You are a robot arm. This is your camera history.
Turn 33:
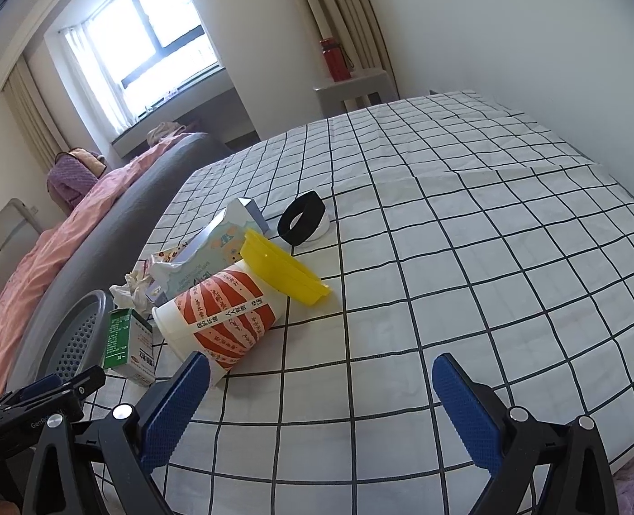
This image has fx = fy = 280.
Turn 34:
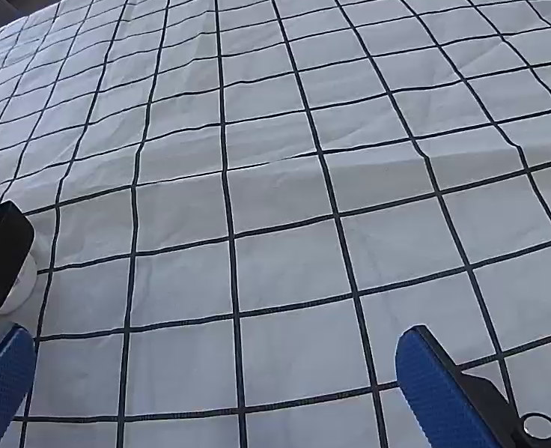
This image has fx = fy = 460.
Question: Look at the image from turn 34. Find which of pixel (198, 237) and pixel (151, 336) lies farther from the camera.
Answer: Pixel (198, 237)

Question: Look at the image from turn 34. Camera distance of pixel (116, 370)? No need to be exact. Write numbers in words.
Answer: Seventeen centimetres

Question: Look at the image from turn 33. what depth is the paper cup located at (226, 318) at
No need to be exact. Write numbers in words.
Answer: Seventeen centimetres

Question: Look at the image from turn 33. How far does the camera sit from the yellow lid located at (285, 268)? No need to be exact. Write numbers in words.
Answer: Eighteen centimetres

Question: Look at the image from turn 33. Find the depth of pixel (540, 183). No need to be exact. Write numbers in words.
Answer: Twenty-two centimetres

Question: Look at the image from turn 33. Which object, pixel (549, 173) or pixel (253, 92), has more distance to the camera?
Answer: Pixel (253, 92)

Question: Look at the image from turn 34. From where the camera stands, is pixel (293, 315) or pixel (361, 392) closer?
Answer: Pixel (361, 392)

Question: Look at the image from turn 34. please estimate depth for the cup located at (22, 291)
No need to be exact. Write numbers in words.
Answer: Twenty centimetres

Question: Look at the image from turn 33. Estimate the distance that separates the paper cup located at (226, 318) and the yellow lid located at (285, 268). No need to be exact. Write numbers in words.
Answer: Five centimetres

